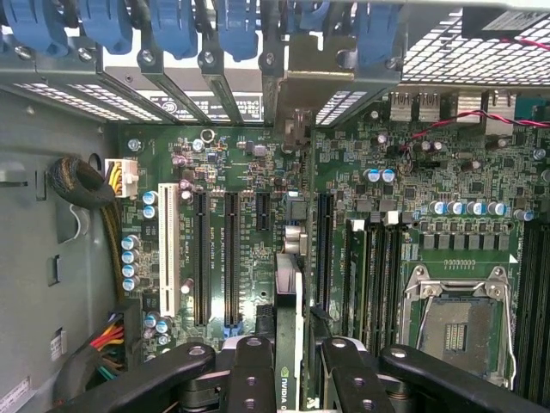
(1) Which is at less depth: the motherboard near column 430, row 172 or the spot at pixel column 472, row 379?
Solution: the spot at pixel column 472, row 379
(2) Would you say the spot at pixel column 430, row 367 or the spot at pixel column 461, row 226 is farther from the camera?
Solution: the spot at pixel column 461, row 226
(3) the depth at the spot at pixel column 228, row 272?
Solution: roughly 22.9cm
(4) between the spot at pixel column 525, row 80 and the spot at pixel column 527, row 151 which is further from camera
Solution: the spot at pixel column 527, row 151
